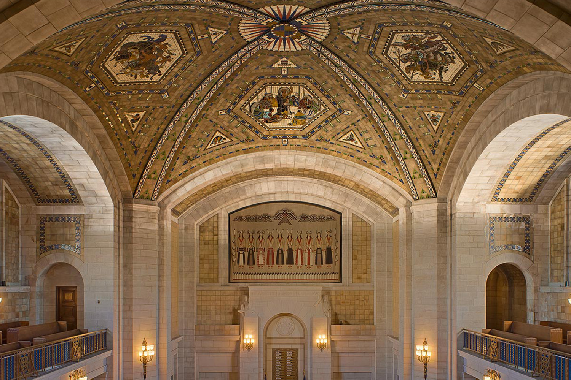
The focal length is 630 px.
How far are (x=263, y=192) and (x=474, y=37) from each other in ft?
33.0

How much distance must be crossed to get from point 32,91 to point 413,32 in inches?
285

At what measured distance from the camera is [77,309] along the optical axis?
53.5ft

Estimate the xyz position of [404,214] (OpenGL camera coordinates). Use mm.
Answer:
(3294, -667, -17344)

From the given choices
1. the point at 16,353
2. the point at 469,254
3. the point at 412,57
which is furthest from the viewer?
the point at 469,254

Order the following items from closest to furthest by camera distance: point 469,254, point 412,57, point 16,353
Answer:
1. point 16,353
2. point 412,57
3. point 469,254

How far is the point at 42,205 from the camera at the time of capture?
1567 cm

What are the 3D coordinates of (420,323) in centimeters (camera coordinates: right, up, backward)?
(351, -347, -1631)

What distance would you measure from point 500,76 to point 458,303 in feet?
19.3

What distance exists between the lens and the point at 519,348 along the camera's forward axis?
12.2 meters

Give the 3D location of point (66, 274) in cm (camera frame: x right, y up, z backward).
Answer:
(-561, -218, -1612)

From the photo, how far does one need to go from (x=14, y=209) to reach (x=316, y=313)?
953 centimetres

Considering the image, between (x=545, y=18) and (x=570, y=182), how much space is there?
8.29 metres

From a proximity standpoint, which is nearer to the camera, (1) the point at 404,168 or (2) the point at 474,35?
(2) the point at 474,35

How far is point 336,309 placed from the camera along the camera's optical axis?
20.3 metres

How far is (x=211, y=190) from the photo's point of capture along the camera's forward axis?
766 inches

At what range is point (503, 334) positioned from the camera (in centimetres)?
1405

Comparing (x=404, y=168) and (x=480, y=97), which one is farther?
(x=404, y=168)

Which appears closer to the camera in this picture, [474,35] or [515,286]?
[474,35]

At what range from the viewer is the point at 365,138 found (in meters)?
16.1

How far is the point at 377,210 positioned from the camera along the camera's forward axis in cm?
1989

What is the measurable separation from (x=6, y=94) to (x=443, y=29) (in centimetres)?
789

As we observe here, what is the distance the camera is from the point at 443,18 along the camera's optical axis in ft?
36.6
